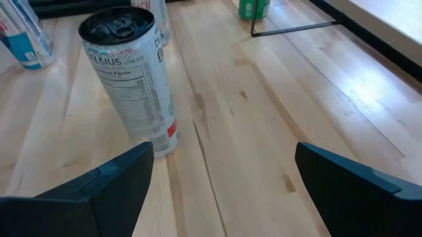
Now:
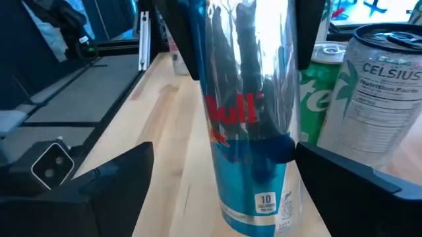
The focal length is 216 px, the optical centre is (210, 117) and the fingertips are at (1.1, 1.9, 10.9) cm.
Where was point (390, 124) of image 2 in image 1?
[135, 98]
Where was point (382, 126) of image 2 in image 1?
[130, 100]
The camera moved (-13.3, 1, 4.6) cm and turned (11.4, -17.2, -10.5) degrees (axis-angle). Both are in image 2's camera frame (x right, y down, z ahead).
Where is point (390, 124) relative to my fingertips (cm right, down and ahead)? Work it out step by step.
Match in image 1: (135, 98)
Lens distortion: small
Without the rotation = (135, 98) rotated by (-11.4, 17.2, 10.5) degrees = (203, 134)
Parallax in x = 203 − 390 = -187 px
Pixels from centre = 203 − 210 = -7 px
Depth = (focal length × move right − pixels from centre × move ahead) / parallax = (216 × (-13.3) − (-7) × 4.6) / (-187) = (-2872.8 − (-32.2)) / (-187) = -2840.6 / (-187) = 15.2 cm
Right of the camera ≈ 12.9 cm
Down from the camera ≈ 0.5 cm
Offset = (right, down, depth) − fingertips = (12.9, 0.5, 15.2) − (1.1, 1.9, 10.9) = (11.8, -1.4, 4.3) cm
Between the fingers? no
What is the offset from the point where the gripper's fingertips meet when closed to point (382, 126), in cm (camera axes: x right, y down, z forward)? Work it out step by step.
Match in image 1: (130, 100)
Lens distortion: small
Without the rotation = (130, 100) rotated by (-11.4, 17.2, 10.5) degrees = (198, 135)
Parallax in x = 198 − 382 = -184 px
Pixels from centre = 198 − 210 = -12 px
Depth = (focal length × move right − pixels from centre × move ahead) / parallax = (216 × (-13.3) − (-12) × 4.6) / (-184) = (-2872.8 − (-55.2)) / (-184) = -2817.6 / (-184) = 15.3 cm
Right of the camera ≈ 12.4 cm
Down from the camera ≈ 0.6 cm
Offset = (right, down, depth) − fingertips = (12.4, 0.6, 15.3) − (1.1, 1.9, 10.9) = (11.3, -1.3, 4.4) cm
Between the fingers? no
